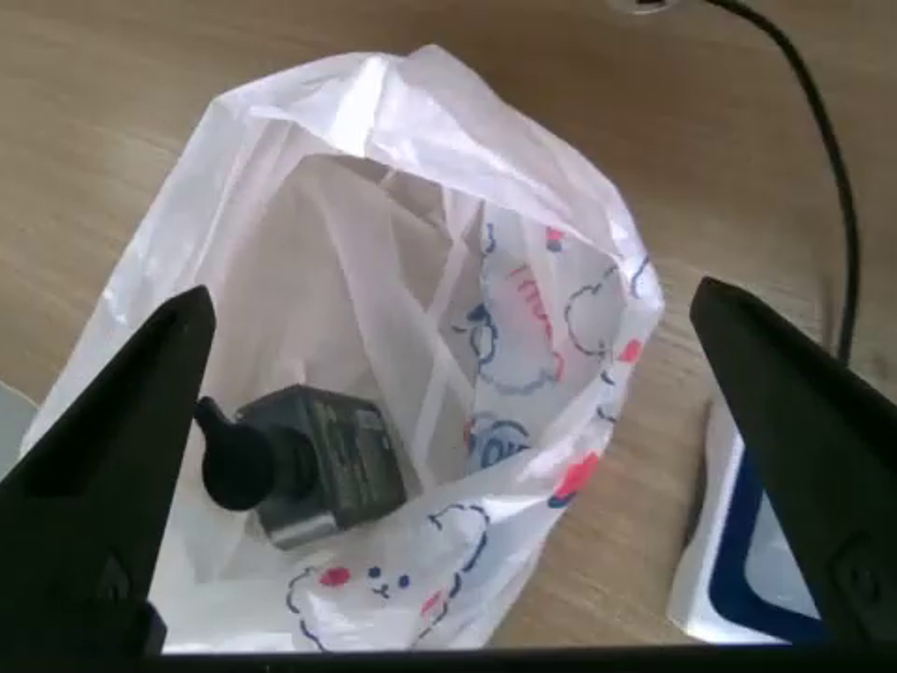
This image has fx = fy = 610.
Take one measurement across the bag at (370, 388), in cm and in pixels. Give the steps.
True size ≈ 24.4 cm
Edge pixels: (129, 247), (569, 504)
Size in pixels = √((569 − 129)² + (504 − 247)²) = 510 px
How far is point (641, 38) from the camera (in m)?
0.346
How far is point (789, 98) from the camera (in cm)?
31.5
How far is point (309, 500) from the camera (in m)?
0.242
